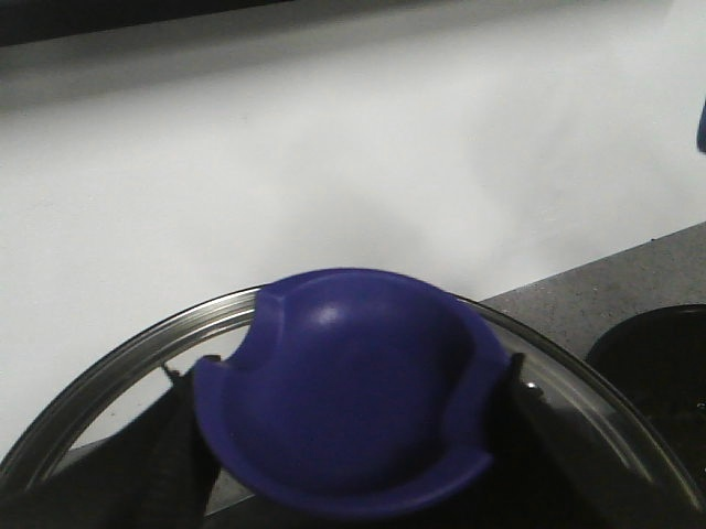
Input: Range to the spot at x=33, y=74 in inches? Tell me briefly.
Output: The depth is 11.3 in.
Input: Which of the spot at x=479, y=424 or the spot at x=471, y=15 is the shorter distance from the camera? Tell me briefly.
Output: The spot at x=479, y=424 is nearer the lens.
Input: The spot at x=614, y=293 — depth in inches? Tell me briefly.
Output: Roughly 20.6 in.
